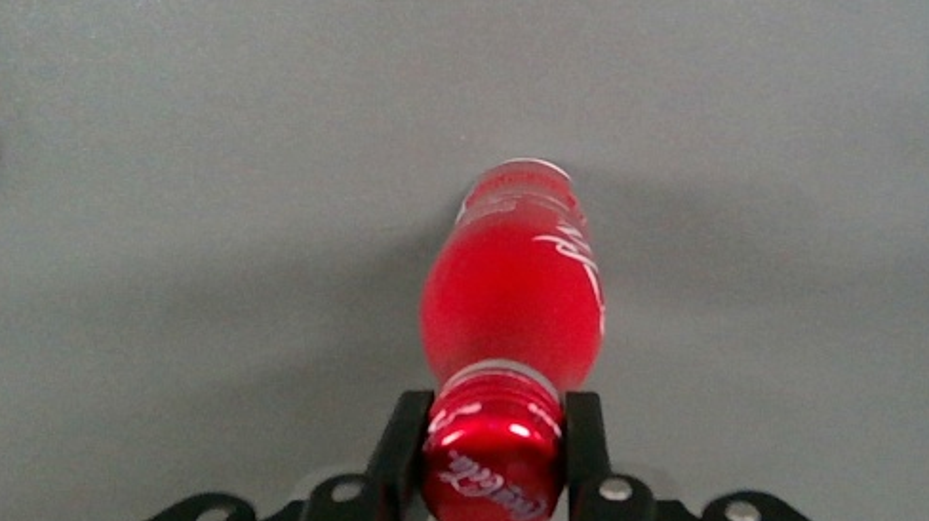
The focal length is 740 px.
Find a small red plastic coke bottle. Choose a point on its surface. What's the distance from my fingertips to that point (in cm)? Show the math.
Where the fingertips would meet: pixel (489, 433), depth ≈ 15.5 cm
Small red plastic coke bottle: pixel (513, 299), depth ≈ 16.7 cm
Ahead = object depth - fingertip depth = 16.7 - 15.5 = 1.2 cm
Right of the fingertips ≈ 0.5 cm
Down from the fingertips ≈ -2.7 cm
Total distance = sqrt(ahead^2 + right^2 + down^2) = sqrt(1.2^2 + 0.5^2 + (-2.7)^2) = 3.0 cm
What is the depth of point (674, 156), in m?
0.296
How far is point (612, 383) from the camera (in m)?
0.315
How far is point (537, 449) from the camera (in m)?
0.123
